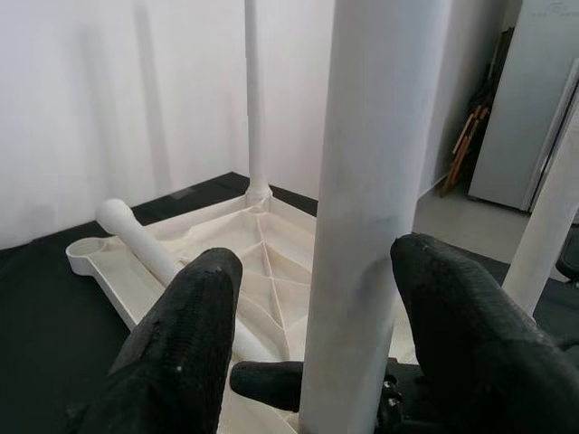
1. What depth does the camera see pixel 194,334 at?
a: 1.3 inches
b: 2.6 inches
b: 2.6 inches
2. For this photo, is pixel 417,176 or pixel 53,174 closer to the camera?
a: pixel 53,174
b: pixel 417,176
b: pixel 417,176
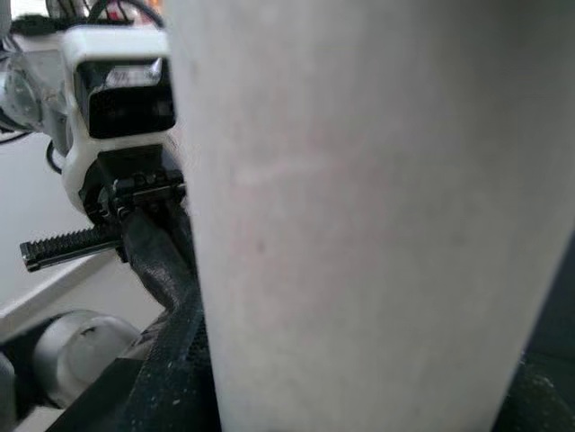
3. What depth does the camera see pixel 172,356 at?
a: 2.4 inches
b: 4.3 inches
a: 2.4 inches
4. For this photo, is the leg near 377,216 or pixel 10,66 closer to the camera?
a: pixel 10,66
b: the leg near 377,216
b: the leg near 377,216
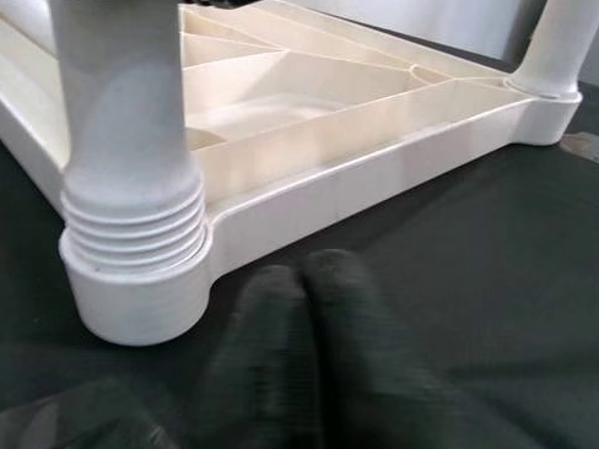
5. What depth does the camera see pixel 295,296 at?
a: 6.7 inches
b: 1.6 inches
c: 3.3 inches
d: 0.8 inches
c: 3.3 inches
6. For this photo, is pixel 219,118 or pixel 20,225 closer to the camera?
a: pixel 219,118
b: pixel 20,225
b: pixel 20,225
